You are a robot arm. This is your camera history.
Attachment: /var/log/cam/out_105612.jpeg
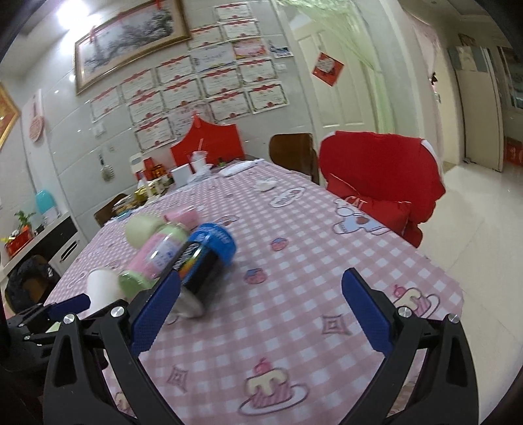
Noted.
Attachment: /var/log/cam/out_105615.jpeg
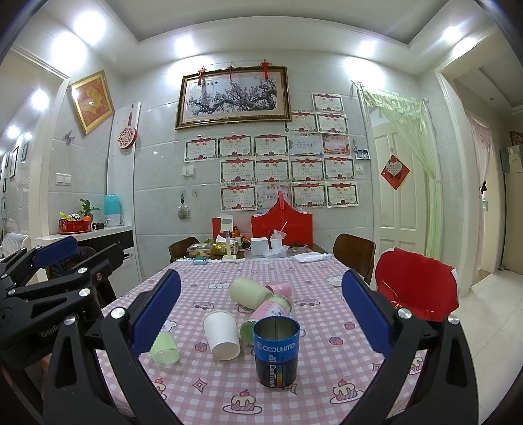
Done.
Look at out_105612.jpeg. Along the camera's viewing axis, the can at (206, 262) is 209 mm out.
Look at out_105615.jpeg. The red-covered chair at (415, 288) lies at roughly 512 mm from the camera.
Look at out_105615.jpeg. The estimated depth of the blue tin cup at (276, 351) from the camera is 213 mm.
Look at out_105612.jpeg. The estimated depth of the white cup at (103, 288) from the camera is 199 mm.
